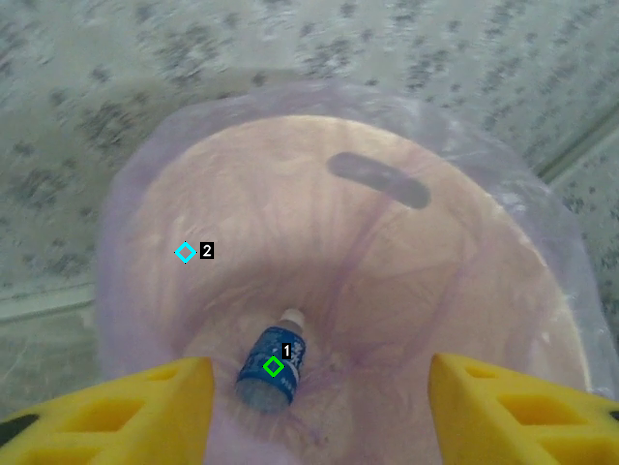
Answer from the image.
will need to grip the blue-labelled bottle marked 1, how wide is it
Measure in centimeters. about 5.8 centimetres
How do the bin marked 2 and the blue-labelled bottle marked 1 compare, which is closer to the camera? the bin
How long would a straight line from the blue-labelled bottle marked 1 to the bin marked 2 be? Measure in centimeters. about 18.7 centimetres
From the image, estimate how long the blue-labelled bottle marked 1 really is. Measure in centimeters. about 11.7 centimetres
